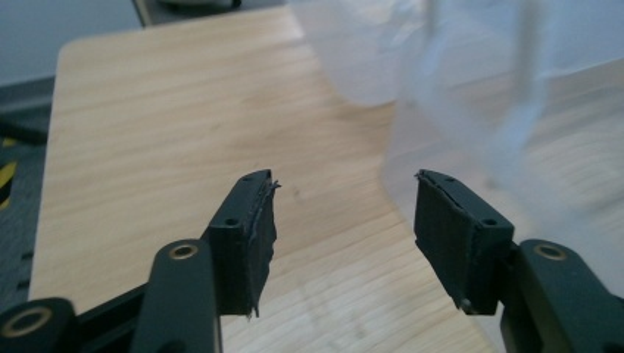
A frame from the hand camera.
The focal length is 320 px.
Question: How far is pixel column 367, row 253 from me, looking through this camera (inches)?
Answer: About 8.1 in.

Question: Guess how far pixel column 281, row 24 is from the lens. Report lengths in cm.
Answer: About 40.0 cm.

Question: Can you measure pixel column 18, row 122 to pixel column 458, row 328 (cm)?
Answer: About 154.9 cm.

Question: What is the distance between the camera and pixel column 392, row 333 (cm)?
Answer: About 17.5 cm.

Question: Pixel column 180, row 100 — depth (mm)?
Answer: About 300 mm.

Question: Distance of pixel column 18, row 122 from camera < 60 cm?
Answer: Nope.

